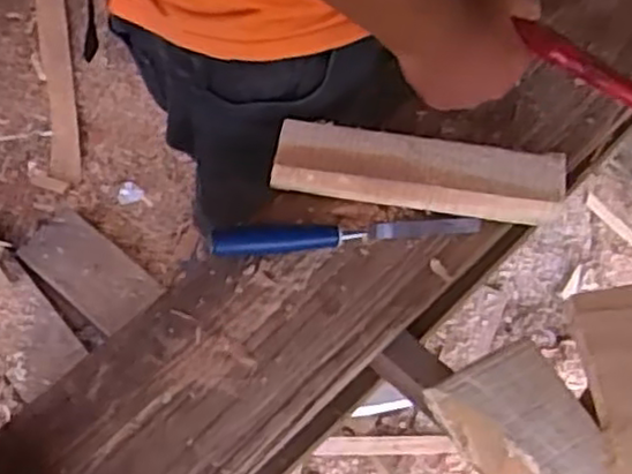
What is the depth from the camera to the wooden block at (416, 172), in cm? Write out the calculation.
Opposite edges: (275, 154), (566, 193)
Real size parallel to the image plane ≈ 24.8 cm
Apparent size = √((566 - 275)² + (193 - 154)²) = 294 px
Focal length ≈ 800 px
Distance from the camera = focal length × real size / apparent size = 800 × 24.8 / 294 = 67.5 cm
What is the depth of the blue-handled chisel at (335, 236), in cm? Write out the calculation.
Opposite edges: (211, 241), (477, 231)
Real size parallel to the image plane ≈ 22.4 cm
Apparent size = √((477 - 211)² + (241 - 231)²) = 266 px
Distance from the camera = focal length × real size / apparent size = 800 × 22.4 / 266 = 67.4 cm
